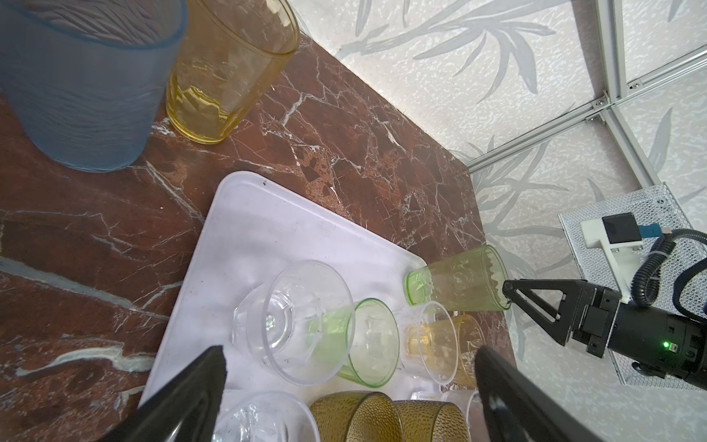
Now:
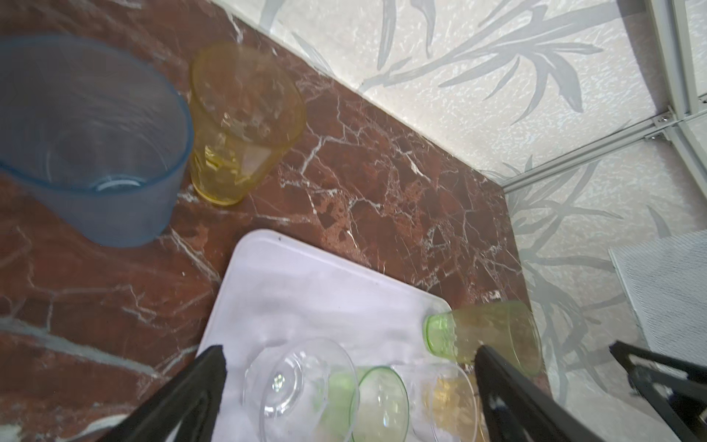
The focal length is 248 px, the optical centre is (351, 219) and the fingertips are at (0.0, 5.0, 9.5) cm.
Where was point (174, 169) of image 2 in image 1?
[167, 44]
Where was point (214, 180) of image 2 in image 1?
[192, 113]
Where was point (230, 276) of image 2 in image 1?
[213, 215]
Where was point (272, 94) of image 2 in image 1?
[266, 9]
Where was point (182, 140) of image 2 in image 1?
[176, 16]
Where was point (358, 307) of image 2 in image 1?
[344, 259]
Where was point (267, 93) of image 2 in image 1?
[260, 9]
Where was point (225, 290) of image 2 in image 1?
[209, 228]
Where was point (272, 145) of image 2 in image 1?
[269, 50]
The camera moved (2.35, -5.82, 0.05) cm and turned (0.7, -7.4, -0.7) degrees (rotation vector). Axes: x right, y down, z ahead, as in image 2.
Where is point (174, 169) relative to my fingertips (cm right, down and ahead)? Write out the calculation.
In image 1: (167, 44)
Lens distortion: small
Corrected for the turn = (167, 44) rotated by (-0.7, 7.4, 0.7) degrees = (216, 60)
Shift in y = 60 − 169 = -109 px
Pixels from centre = 60 − 219 = -159 px
Depth = (focal length × move down − pixels from centre × move ahead) / shift = (248 × (-5.82) − (-159) × 0.05) / (-109) = (-1443.36 − (-7.95)) / (-109) = -1435.41 / (-109) = 13.2 cm
Right of the camera ≈ -9.5 cm
Down from the camera ≈ -2.5 cm
Offset = (right, down, depth) − fingertips = (-9.5, -2.5, 13.2) − (0.0, 5.0, 9.5) = (-9.5, -7.5, 3.7) cm
Would the fingertips close on that exact spot? no
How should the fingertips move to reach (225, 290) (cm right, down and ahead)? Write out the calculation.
In image 1: (209, 228)
Lens distortion: small, but non-square pixels can throw off triangulation
Depth ≈ 25.3 cm
Right of the camera ≈ -12.8 cm
Down from the camera ≈ 6.7 cm
Offset = (right, down, depth) − fingertips = (-12.8, 6.7, 25.3) − (0.0, 5.0, 9.5) = (-12.8, 1.7, 15.8) cm
Would the fingertips close on that exact spot? no
